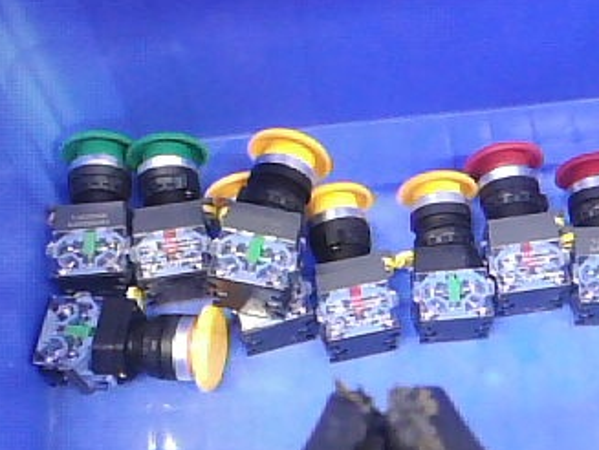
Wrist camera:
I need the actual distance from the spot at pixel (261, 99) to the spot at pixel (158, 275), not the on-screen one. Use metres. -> 0.107 meters
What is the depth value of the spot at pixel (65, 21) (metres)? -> 0.402 meters
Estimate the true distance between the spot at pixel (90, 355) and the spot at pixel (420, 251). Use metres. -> 0.150 meters
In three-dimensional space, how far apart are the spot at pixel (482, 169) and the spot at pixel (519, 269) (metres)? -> 0.056 meters
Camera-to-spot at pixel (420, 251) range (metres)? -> 0.403 meters
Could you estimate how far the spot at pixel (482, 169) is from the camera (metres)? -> 0.423 meters
